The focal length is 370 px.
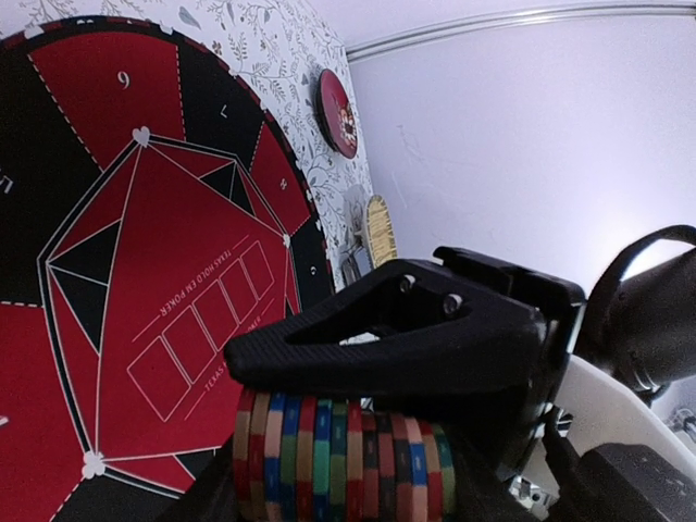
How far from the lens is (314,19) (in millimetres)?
590

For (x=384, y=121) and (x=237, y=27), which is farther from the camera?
(x=384, y=121)

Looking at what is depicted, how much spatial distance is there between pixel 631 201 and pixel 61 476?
0.972 meters

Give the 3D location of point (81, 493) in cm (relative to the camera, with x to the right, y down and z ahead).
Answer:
(-14.0, 12.5, 13.3)

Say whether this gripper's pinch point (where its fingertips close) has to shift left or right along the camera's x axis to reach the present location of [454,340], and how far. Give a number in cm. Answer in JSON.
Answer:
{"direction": "right", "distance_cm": 2.7}

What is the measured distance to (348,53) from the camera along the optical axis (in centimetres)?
79.1

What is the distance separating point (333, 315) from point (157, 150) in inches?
7.91

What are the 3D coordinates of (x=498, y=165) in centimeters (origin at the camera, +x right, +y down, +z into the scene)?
(33.4, -19.6, 74.4)

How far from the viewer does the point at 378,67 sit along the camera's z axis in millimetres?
802

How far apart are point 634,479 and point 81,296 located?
0.242 meters

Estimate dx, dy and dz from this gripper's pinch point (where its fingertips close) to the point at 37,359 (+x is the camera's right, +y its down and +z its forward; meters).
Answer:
(-0.151, -0.001, 0.040)

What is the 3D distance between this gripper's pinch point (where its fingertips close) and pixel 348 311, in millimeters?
41

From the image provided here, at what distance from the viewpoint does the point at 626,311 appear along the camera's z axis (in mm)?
132

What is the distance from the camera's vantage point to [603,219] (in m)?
0.681

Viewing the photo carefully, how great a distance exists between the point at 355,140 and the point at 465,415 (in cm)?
60.9

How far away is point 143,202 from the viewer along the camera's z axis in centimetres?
21.7

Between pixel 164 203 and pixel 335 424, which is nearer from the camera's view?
pixel 335 424

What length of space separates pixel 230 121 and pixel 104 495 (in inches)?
12.37

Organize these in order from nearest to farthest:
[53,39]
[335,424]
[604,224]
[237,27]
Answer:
[335,424], [53,39], [237,27], [604,224]

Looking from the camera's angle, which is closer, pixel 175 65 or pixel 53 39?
pixel 53 39

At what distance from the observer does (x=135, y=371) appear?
192mm

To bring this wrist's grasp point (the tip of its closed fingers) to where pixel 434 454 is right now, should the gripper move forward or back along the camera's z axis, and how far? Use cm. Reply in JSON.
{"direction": "back", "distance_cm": 2.2}

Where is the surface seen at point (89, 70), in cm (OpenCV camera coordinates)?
(-16.1, -11.7, 17.5)

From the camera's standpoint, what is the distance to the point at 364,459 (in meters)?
0.074

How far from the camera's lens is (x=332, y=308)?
0.112m

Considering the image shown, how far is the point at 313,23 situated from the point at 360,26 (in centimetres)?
16.8

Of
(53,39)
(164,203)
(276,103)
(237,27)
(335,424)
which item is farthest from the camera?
(276,103)
